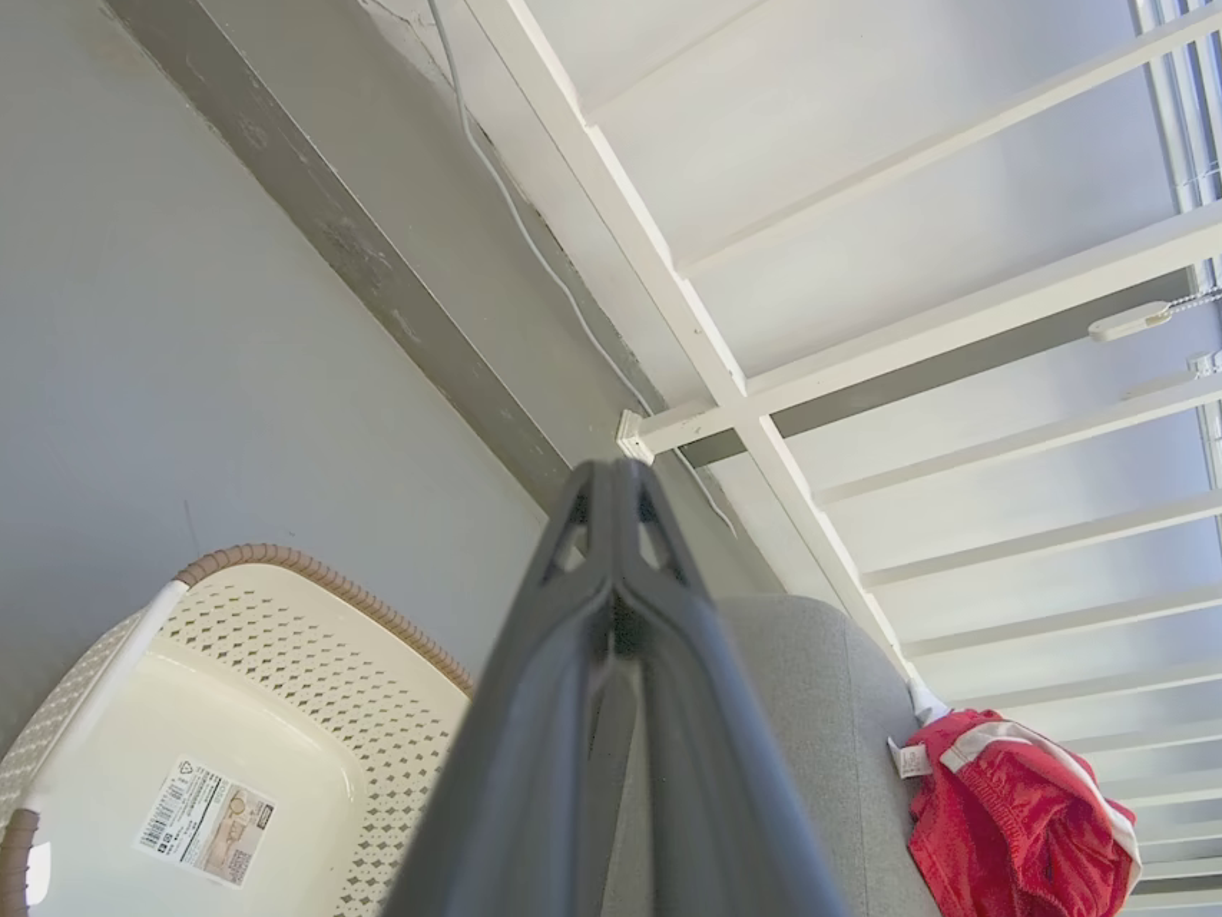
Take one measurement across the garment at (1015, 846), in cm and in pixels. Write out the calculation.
Physical span ≈ 17.2 cm
Endpoints: (910, 846), (1136, 846)
Span in the image = 1136 − 910 = 226 px
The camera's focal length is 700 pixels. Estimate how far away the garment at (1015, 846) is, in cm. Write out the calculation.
Depth = focal length × physical span ÷ span in the image = 700 × 17.2 ÷ 226 = 53.3 cm
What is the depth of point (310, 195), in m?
0.653
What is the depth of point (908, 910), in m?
0.518
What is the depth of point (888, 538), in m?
1.233
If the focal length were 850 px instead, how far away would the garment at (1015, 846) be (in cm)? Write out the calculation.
Depth = focal length × physical span ÷ span in the image = 850 × 17.2 ÷ 226 = 64.7 cm
